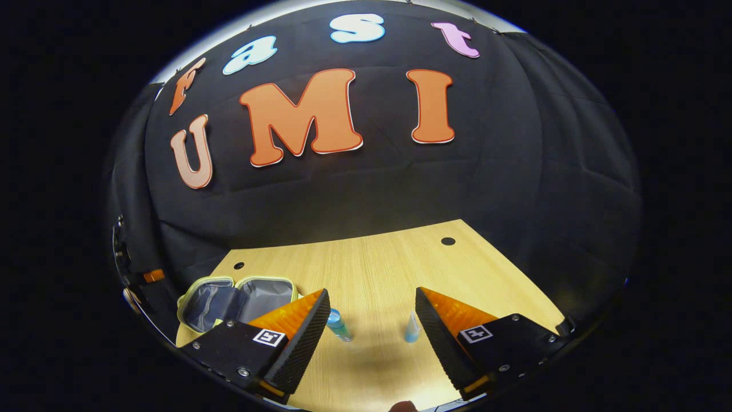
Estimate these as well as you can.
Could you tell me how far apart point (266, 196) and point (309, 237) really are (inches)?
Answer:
9.6
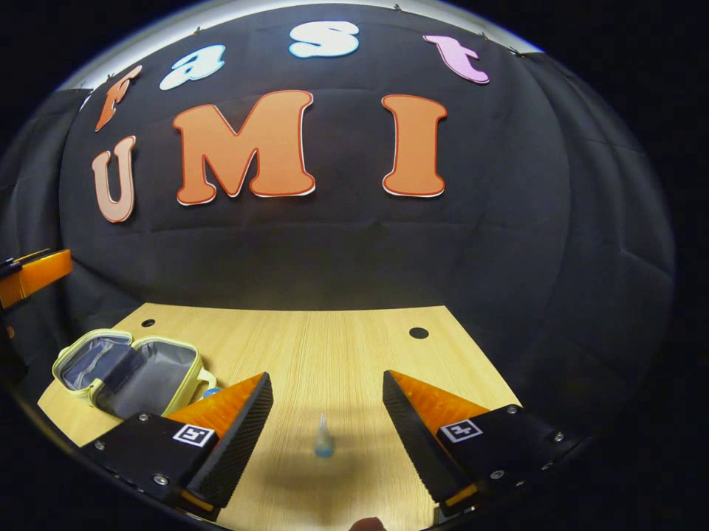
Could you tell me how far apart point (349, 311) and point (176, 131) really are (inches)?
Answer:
29.8
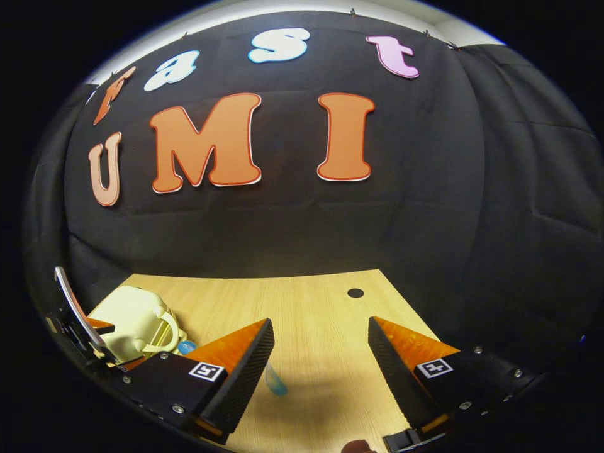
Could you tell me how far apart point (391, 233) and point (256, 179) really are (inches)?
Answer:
19.3
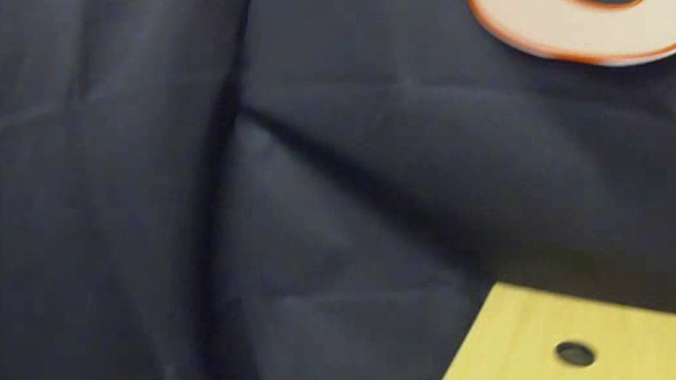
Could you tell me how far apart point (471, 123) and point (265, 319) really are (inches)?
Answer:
19.4
